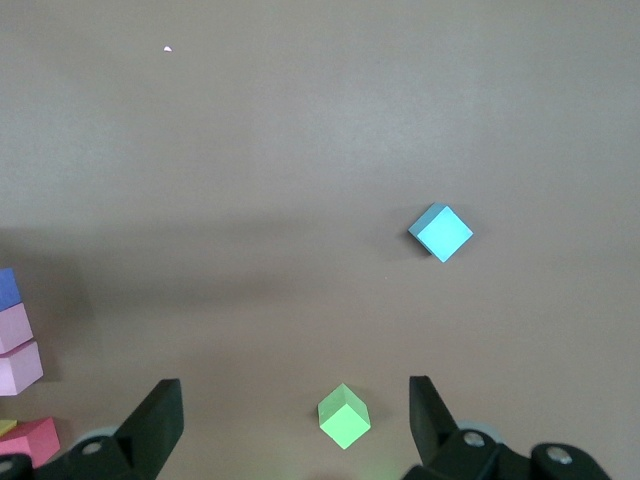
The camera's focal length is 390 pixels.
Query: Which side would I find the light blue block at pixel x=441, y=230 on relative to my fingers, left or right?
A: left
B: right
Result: B
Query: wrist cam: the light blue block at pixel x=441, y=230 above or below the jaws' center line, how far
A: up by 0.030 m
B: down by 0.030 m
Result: A
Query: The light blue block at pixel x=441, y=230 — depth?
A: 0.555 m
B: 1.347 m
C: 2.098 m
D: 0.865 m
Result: A
